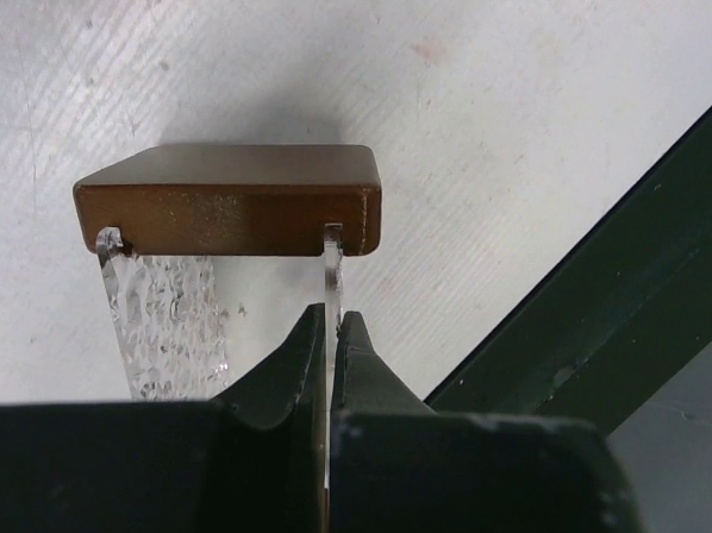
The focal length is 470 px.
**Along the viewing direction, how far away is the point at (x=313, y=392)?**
8.3 cm

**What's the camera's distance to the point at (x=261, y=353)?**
21.9 cm

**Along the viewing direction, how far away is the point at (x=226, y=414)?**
4.0 cm

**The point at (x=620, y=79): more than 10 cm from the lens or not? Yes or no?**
Yes

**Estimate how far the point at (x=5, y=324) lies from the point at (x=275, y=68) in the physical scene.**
14.7 cm

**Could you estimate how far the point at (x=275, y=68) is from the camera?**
16.9 cm

